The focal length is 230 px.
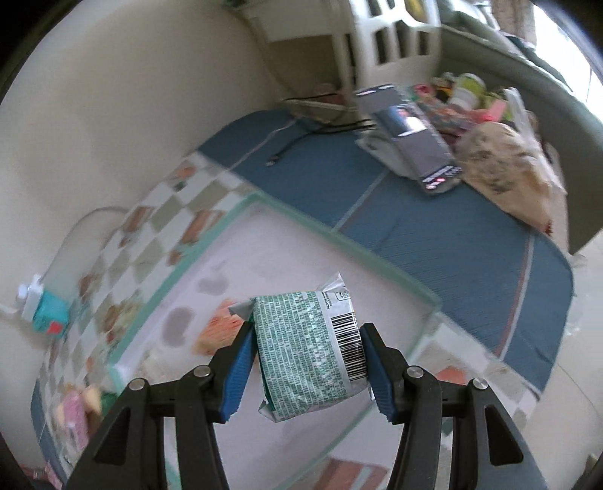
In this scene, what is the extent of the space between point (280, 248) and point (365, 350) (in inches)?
6.50

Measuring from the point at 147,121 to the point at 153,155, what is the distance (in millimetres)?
78

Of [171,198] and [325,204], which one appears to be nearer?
[325,204]

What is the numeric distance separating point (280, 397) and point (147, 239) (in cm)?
34.9

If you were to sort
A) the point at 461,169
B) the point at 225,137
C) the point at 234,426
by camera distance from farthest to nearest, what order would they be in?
the point at 225,137 > the point at 461,169 > the point at 234,426

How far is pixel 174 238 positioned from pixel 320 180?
221mm

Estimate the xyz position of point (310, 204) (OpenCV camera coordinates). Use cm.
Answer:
(0.6, -7.3, 26.9)

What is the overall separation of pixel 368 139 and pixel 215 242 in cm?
26.1

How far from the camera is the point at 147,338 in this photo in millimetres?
226

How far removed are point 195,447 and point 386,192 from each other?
0.28 m

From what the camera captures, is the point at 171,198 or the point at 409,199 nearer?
the point at 409,199

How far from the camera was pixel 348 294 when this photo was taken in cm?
11.0

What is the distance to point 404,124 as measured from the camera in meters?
0.23

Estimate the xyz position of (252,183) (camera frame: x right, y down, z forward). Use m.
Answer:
(-0.075, -0.117, 0.310)

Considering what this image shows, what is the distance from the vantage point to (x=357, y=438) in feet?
0.48

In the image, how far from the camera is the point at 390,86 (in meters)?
0.23

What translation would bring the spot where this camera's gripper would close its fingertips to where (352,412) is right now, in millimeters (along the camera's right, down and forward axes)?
(36, 81, 28)

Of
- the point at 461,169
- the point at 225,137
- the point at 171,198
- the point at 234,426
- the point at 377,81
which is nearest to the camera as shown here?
the point at 234,426

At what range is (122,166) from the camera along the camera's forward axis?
0.32 m

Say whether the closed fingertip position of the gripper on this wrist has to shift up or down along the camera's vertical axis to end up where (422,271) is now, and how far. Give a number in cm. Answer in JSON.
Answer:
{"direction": "up", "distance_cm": 3.1}

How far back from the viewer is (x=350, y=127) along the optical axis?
0.33 metres

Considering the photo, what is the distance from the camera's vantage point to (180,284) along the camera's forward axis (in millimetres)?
241

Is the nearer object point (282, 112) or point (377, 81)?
point (377, 81)

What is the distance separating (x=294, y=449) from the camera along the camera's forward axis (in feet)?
0.49

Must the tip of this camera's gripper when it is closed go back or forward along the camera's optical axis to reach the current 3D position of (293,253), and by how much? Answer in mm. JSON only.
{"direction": "forward", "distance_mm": 109}

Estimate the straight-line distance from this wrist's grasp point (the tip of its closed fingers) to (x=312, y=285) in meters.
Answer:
0.09

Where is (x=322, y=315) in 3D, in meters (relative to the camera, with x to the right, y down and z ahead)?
(0.008, 0.023, 0.105)
